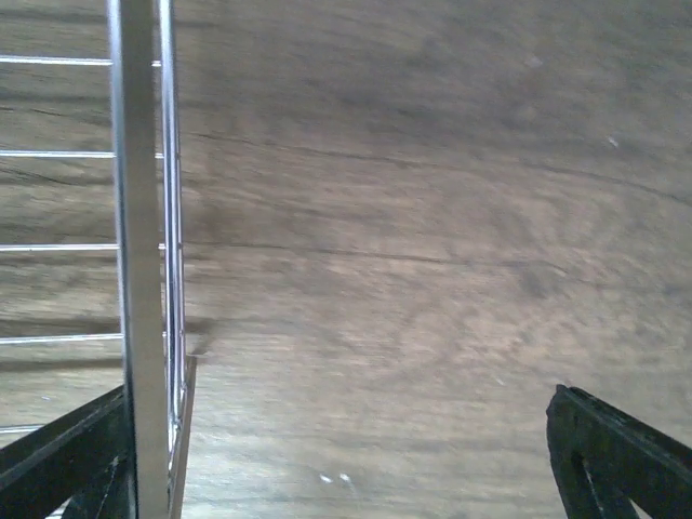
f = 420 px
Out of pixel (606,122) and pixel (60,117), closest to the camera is pixel (60,117).
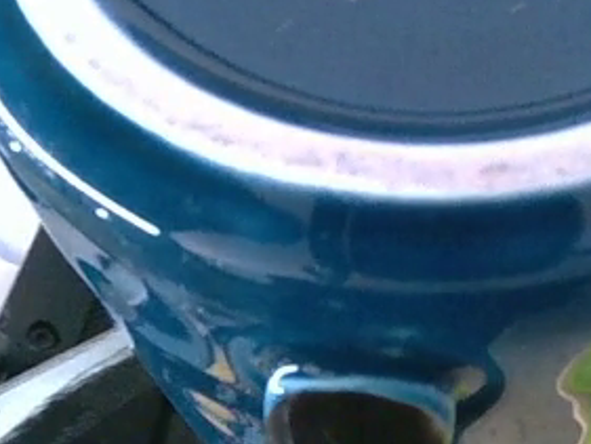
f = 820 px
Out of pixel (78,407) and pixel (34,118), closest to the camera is pixel (34,118).
